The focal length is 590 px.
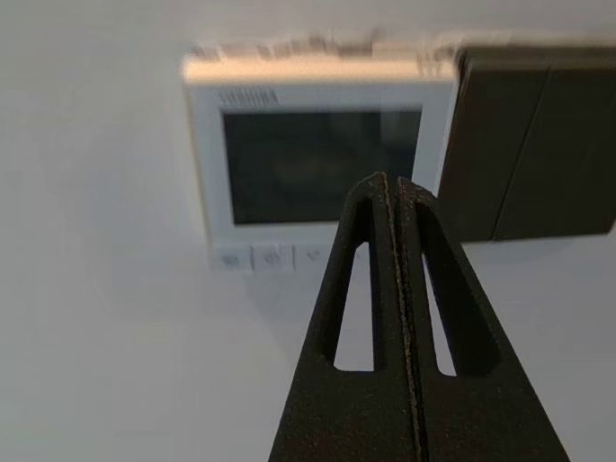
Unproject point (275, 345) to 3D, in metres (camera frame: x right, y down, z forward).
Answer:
(-0.015, 0.055, 0.283)

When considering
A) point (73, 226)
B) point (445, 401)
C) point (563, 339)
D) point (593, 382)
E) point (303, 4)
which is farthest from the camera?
point (593, 382)

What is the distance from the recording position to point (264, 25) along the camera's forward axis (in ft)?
0.566

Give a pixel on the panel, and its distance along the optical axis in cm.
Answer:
(315, 153), 18.9 cm

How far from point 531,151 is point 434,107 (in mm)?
48

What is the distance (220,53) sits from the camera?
0.576 feet

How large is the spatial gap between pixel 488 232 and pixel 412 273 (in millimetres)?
144

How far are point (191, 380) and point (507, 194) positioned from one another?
6.88 inches

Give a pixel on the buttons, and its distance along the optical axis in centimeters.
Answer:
(271,255), 22.0 centimeters

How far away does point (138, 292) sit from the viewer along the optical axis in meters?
0.249

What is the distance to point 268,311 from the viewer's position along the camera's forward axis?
0.266 metres

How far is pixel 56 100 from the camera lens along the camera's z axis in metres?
0.181

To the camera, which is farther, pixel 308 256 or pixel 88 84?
pixel 308 256

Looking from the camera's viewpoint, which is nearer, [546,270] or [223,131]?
[223,131]

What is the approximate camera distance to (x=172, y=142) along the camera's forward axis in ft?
0.650

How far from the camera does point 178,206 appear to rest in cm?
21.9

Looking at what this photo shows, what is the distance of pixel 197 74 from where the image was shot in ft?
0.548

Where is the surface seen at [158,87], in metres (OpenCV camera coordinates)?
(-0.046, -0.045, 0.183)

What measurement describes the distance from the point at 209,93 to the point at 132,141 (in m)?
0.040
